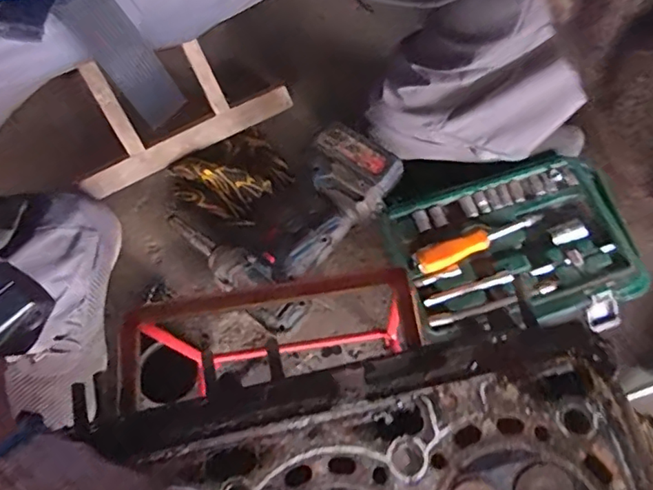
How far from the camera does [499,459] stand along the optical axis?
234 millimetres

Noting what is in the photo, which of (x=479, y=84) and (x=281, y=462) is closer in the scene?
(x=281, y=462)

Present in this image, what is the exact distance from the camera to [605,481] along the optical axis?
22.9cm

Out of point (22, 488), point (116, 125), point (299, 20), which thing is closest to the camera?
point (22, 488)

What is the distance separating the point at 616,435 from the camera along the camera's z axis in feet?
0.768

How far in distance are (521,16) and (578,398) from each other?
0.262 metres

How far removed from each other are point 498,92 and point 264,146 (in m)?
0.318

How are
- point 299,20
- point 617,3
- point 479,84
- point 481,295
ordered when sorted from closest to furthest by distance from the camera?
point 617,3, point 479,84, point 481,295, point 299,20

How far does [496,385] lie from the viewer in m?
0.245

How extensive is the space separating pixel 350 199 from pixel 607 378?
14.62 inches

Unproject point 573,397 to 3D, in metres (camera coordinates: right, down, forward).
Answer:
(0.109, 0.066, 0.241)

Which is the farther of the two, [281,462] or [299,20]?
[299,20]

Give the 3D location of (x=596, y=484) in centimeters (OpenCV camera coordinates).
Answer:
(11.1, 9.7, 22.8)

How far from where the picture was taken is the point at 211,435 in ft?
0.815

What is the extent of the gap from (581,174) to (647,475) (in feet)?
1.449

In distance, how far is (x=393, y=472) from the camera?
0.236m

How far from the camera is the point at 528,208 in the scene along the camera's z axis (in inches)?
23.34

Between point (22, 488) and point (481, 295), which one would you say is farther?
point (481, 295)

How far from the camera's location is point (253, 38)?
763 mm

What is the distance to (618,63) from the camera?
131 millimetres

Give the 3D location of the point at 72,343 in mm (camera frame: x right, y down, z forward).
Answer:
(-260, 99, 563)

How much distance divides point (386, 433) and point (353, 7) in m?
0.660

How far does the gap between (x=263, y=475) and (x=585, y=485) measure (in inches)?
5.27
